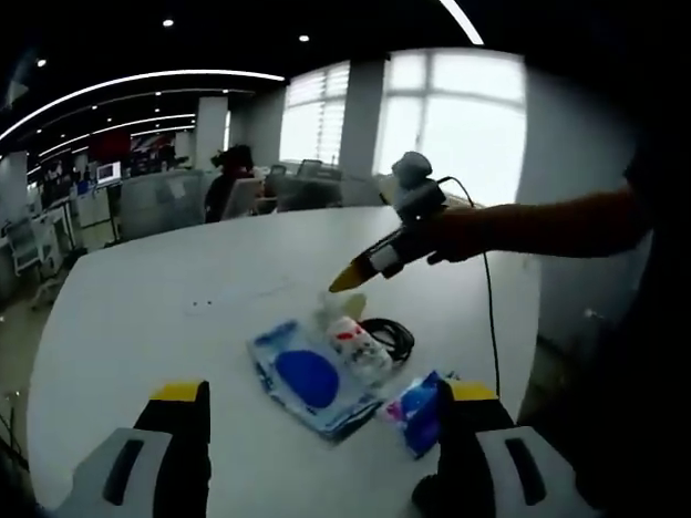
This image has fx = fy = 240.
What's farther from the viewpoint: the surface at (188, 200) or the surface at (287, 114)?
surface at (287, 114)

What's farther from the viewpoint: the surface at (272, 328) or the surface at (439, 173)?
surface at (439, 173)

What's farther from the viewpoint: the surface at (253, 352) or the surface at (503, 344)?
surface at (503, 344)

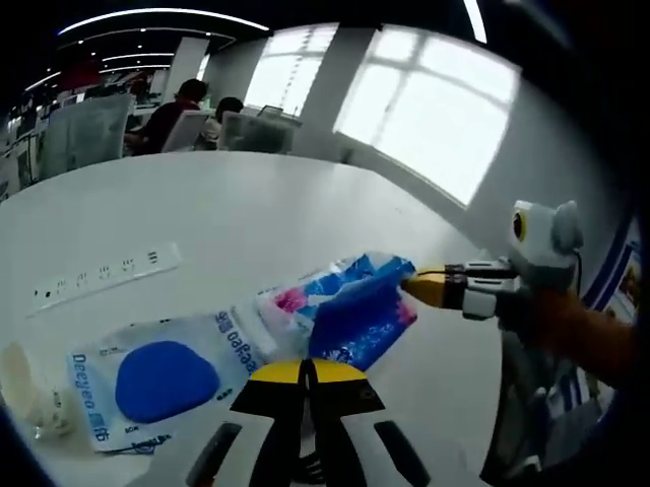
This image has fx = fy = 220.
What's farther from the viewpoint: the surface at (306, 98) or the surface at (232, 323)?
surface at (306, 98)

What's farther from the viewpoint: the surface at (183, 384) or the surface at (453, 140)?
surface at (453, 140)

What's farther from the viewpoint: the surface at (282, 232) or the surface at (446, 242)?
surface at (446, 242)

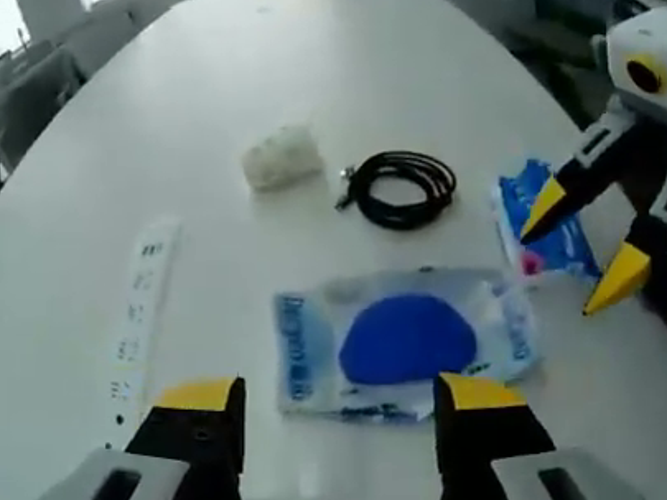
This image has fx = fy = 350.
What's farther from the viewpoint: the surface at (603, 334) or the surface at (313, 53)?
surface at (313, 53)

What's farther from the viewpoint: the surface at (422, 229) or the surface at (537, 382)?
surface at (422, 229)

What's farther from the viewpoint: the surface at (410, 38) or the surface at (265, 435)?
surface at (410, 38)

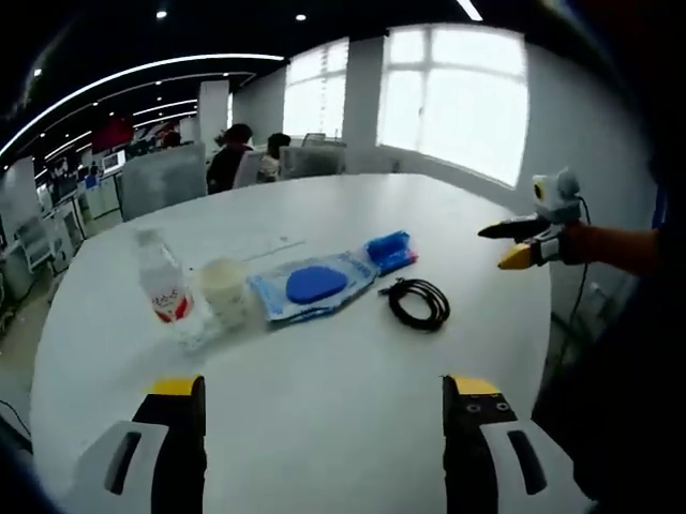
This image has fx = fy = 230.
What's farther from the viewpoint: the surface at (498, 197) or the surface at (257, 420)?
surface at (498, 197)

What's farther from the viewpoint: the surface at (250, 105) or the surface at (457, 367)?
surface at (250, 105)

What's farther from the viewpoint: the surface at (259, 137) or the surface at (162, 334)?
surface at (259, 137)

